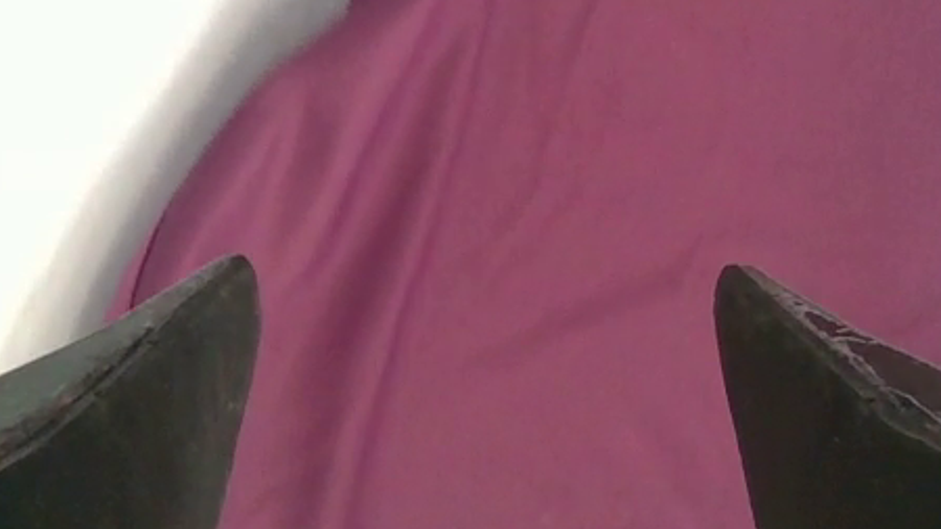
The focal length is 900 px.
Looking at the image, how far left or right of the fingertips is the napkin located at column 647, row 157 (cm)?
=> 6.2 centimeters to the right
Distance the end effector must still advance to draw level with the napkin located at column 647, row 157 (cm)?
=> approx. 14.5 centimeters
